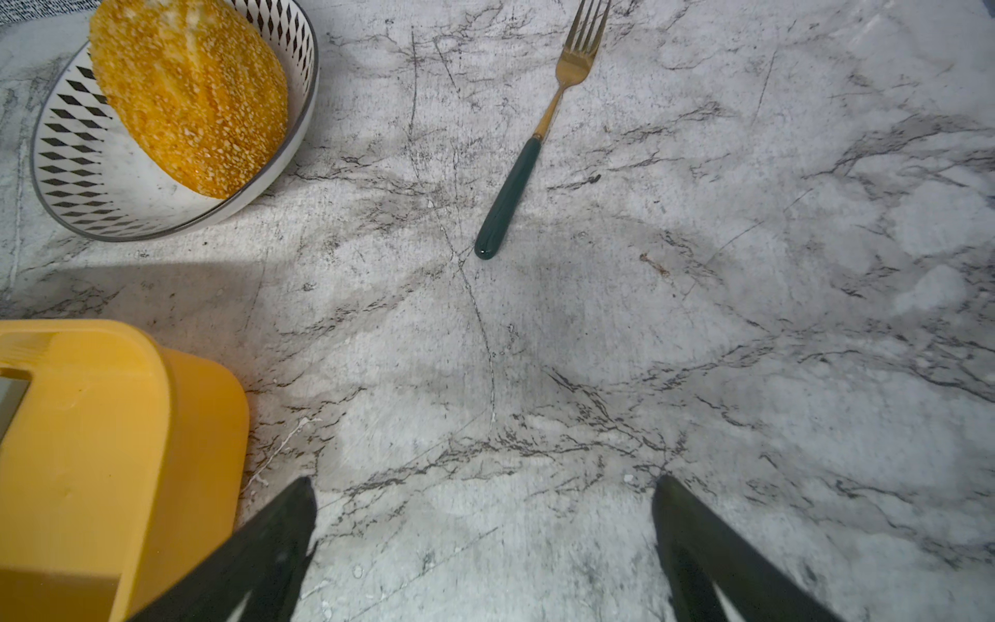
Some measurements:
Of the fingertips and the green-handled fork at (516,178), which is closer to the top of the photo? The green-handled fork at (516,178)
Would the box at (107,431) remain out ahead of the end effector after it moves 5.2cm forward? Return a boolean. True
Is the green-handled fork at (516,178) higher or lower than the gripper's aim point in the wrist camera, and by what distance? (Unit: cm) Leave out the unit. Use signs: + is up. 5.4
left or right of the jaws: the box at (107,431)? left
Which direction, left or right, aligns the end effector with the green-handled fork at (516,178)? right
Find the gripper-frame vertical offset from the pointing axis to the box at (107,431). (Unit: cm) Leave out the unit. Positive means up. -7.3
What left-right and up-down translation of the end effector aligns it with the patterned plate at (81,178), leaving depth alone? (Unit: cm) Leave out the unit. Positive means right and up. -29.0, 5.1
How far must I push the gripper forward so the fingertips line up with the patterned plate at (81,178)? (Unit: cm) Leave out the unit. 19.3
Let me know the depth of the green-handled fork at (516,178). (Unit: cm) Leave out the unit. 22.4
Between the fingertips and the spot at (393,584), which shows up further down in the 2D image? The spot at (393,584)
